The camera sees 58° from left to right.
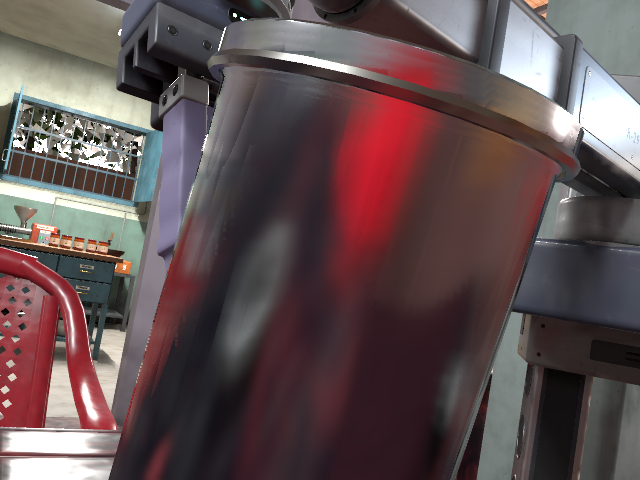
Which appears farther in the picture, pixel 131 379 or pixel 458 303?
pixel 131 379

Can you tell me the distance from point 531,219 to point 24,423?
119.5cm

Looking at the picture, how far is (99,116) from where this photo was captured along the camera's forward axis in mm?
6646

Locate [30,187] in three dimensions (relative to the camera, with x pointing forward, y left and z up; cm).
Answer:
(633.6, 317.9, 57.7)

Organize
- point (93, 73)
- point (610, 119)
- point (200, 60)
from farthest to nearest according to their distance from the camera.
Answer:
point (93, 73)
point (610, 119)
point (200, 60)

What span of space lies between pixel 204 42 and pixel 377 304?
15.4cm

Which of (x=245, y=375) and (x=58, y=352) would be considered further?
(x=58, y=352)

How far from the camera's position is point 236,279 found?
5.15 inches

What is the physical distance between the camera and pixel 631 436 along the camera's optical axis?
1.12 metres

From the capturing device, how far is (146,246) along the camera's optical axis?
10.124ft

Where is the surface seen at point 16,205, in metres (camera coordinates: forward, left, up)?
(5.903, 3.105, 0.353)

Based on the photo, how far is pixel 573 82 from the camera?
1.623ft

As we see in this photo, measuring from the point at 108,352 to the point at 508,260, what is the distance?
5250mm

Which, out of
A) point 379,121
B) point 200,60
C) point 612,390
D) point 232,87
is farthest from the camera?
point 612,390

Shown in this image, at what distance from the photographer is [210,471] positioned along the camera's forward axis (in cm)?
13.1

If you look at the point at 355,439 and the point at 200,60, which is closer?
the point at 355,439

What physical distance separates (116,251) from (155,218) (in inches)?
139.46

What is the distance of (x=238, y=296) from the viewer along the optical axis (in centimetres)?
13.0

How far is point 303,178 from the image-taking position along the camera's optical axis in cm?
12.5

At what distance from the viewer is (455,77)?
0.12 m

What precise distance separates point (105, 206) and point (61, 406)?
3952 mm

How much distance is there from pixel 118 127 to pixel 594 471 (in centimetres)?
664.8

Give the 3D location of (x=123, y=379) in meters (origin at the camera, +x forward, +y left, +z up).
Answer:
(3.001, 1.022, -0.726)
